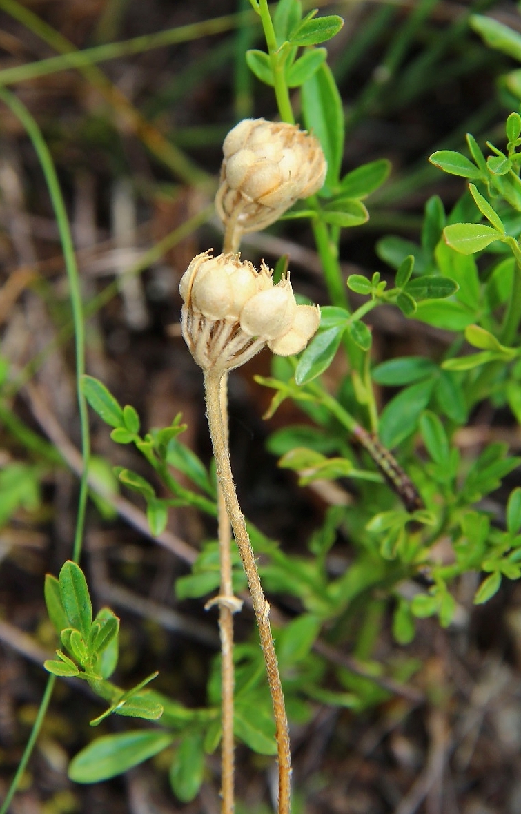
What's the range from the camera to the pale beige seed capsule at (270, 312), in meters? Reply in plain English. In this image, the depth of the pale beige seed capsule at (270, 312) is roughly 0.116m.
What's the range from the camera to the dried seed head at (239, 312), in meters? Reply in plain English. In this image, the depth of the dried seed head at (239, 312) is roughly 0.117m.
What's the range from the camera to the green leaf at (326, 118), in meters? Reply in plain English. In this image, the depth of the green leaf at (326, 118) is roughly 0.150m.
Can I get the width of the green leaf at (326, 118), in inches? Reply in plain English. A grasp on the green leaf at (326, 118) requires a jaw opening of about 0.2in.
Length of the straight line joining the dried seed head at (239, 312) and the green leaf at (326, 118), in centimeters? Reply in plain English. The segment joining the dried seed head at (239, 312) and the green leaf at (326, 118) has a length of 4.4cm.
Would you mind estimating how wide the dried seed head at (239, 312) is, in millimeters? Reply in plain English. A gripper closing on the dried seed head at (239, 312) needs an opening of about 14mm.
